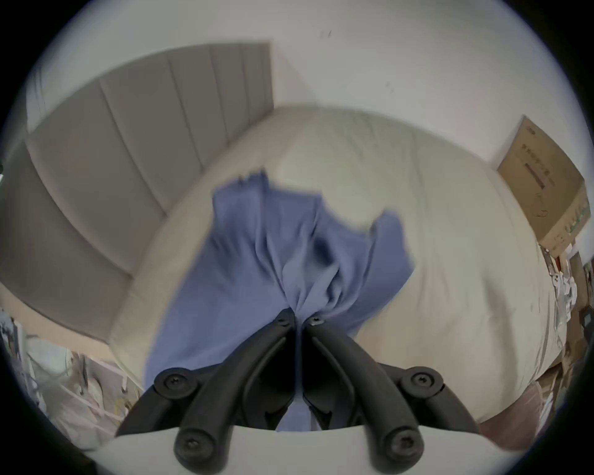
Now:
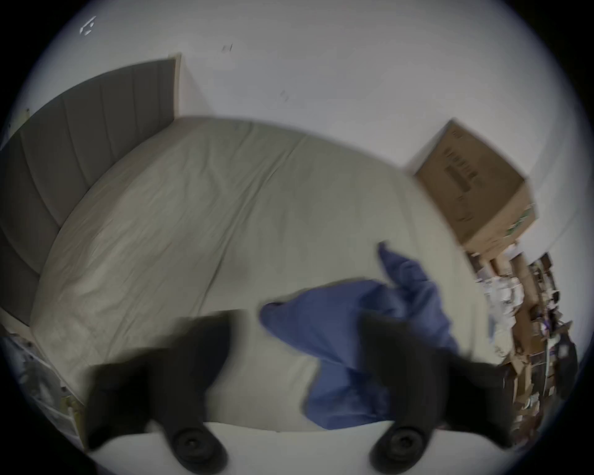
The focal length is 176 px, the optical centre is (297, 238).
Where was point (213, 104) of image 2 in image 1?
[314, 95]
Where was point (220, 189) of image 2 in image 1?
[389, 177]
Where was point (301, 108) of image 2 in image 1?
[402, 102]
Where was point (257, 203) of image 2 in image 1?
[423, 193]
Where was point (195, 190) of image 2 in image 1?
[369, 177]
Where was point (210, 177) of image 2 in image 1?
[372, 165]
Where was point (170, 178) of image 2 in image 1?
[331, 162]
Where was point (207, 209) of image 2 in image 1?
[390, 195]
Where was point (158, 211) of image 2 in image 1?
[342, 193]
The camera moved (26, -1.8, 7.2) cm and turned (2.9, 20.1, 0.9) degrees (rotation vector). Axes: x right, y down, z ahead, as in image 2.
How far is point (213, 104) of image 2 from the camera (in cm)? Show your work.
In image 1: (314, 95)
Lens distortion: too large to triangulate
Estimated depth ≈ 67.5 cm
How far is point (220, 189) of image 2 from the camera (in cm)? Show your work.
In image 1: (389, 177)
Lens distortion: too large to triangulate
Estimated depth ≈ 37.6 cm
